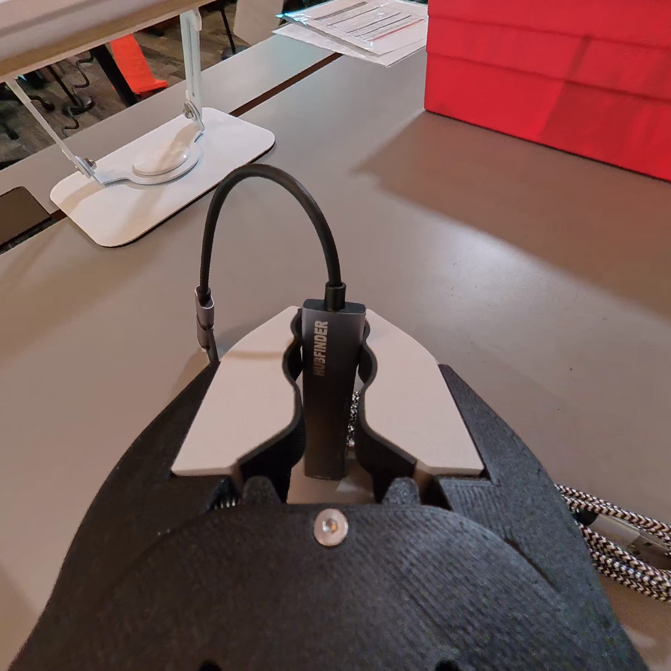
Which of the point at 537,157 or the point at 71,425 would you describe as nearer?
the point at 71,425

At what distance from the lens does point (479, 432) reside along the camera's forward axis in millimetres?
71

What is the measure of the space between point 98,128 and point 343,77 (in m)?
0.348

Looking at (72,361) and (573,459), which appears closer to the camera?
(573,459)

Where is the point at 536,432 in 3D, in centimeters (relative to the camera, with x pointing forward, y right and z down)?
(15.7, 11.2, 5.4)

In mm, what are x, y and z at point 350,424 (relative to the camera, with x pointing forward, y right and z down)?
(157, 8, 50)

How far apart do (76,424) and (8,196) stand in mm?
339

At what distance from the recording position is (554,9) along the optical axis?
0.682 feet

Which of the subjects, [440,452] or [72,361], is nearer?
[440,452]

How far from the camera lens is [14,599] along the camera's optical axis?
14.3cm

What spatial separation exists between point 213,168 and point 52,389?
0.841 ft

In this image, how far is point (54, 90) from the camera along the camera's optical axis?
242.7cm

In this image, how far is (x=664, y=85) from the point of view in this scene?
200mm

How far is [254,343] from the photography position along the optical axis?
104 millimetres

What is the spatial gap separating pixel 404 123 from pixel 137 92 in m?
2.866

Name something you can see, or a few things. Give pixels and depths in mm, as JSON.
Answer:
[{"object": "table", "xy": [508, 326], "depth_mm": 189}, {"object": "hub", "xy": [332, 391], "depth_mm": 113}]

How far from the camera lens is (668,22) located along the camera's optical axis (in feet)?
0.591

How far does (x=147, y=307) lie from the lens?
0.749ft
